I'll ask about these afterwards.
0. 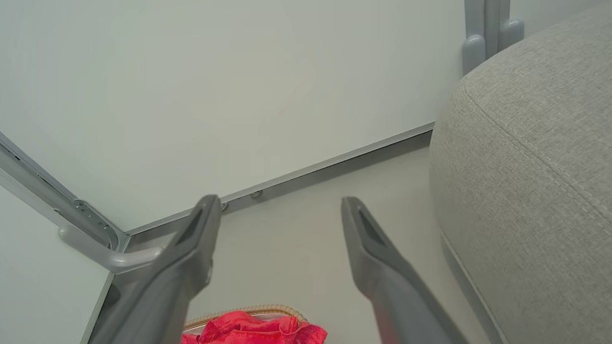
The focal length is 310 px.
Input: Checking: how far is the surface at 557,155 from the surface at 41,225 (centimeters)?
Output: 83.3 cm
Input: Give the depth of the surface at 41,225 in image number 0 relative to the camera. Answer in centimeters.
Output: 57.8 cm
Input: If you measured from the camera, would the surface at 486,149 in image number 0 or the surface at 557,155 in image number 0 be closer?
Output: The surface at 557,155 in image number 0
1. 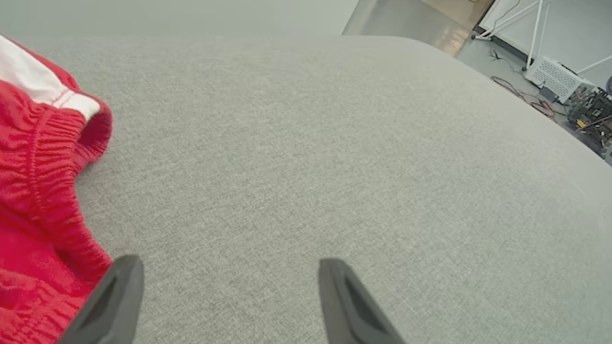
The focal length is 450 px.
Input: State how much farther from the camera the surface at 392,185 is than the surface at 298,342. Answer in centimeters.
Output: 16.0 cm
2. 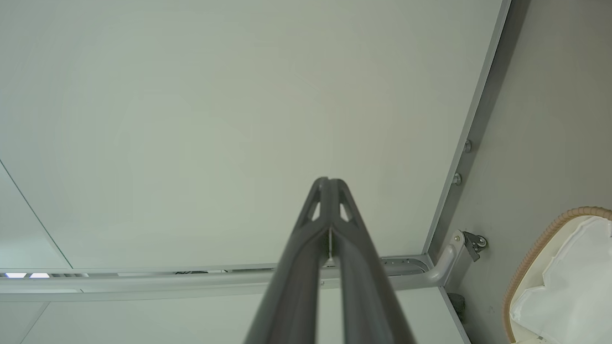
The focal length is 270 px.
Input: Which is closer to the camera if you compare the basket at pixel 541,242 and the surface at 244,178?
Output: The basket at pixel 541,242
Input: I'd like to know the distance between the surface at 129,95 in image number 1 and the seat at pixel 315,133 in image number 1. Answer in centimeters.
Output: 15.0 cm
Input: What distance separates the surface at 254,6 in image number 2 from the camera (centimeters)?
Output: 51.1 cm
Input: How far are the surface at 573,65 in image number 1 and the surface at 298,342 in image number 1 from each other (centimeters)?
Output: 368.0 cm
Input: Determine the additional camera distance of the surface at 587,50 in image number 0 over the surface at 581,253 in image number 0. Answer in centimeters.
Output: 6.4 cm
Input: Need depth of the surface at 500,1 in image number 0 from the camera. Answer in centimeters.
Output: 55.1 cm
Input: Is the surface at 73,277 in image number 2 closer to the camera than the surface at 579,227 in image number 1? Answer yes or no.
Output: No
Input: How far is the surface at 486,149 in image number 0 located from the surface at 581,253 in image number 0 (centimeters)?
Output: 11.5 cm
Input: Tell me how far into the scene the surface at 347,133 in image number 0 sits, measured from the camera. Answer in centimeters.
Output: 68.7 cm
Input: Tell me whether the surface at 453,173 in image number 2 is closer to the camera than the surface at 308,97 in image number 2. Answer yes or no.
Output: No
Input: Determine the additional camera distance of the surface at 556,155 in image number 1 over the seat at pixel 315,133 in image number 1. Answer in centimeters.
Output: 27.7 cm
